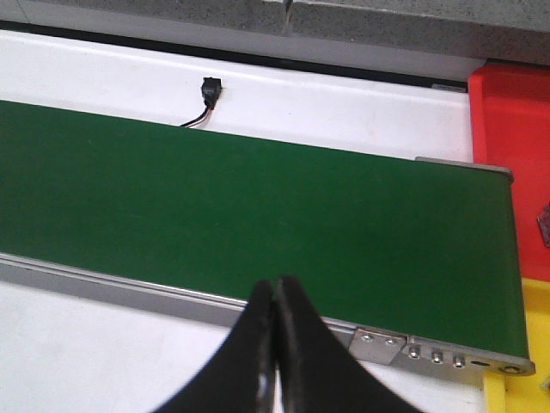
How far is the yellow tray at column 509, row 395 in front of your fingers, counting only the gripper's forward direction? Tell me briefly. Answer: Roughly 14.9 centimeters.
How far is the small black connector at column 210, row 88 in front of your fingers, counting only the gripper's forward direction? Tell me briefly. Answer: Roughly 41.0 centimeters.
State the lateral offset of the small black connector at column 210, row 88 with respect to the gripper tips. Tell me briefly. Answer: Estimate: 7.8 centimeters to the left.
